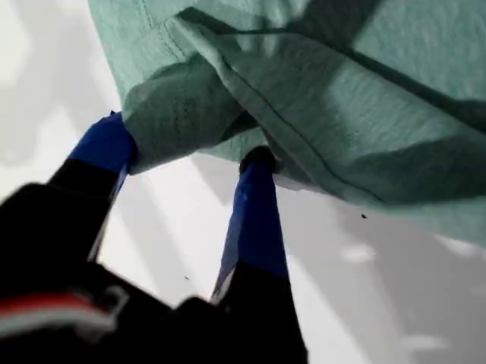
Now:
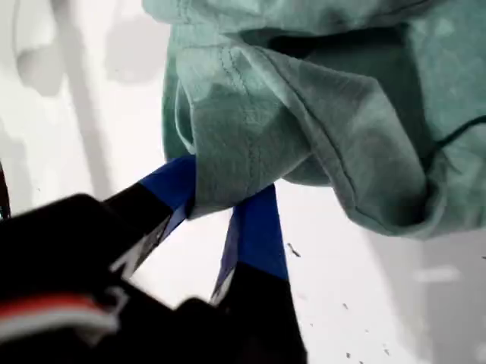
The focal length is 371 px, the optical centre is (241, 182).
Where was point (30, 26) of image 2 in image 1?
out of view
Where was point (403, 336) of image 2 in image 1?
out of view
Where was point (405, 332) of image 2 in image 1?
out of view
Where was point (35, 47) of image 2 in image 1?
out of view
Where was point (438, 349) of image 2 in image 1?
out of view
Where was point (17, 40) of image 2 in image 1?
out of view
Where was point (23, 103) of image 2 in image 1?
out of view
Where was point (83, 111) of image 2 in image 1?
out of view
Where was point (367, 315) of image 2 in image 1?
out of view
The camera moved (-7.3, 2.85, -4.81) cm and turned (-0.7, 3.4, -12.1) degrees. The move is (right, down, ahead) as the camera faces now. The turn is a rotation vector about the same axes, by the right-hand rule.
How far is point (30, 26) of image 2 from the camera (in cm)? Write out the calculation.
Match in image 1: out of view, so can't triangulate
Depth ≈ 32.1 cm
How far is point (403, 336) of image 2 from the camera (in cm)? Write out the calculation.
Match in image 1: out of view, so can't triangulate
Depth ≈ 23.0 cm
